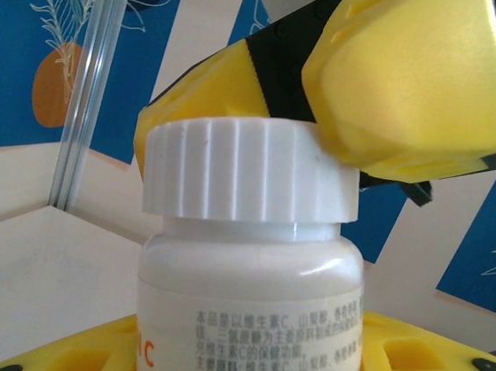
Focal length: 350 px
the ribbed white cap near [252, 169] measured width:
1.6 cm.
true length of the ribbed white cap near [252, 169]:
3.7 cm.
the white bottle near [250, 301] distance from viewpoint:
4.9 cm.
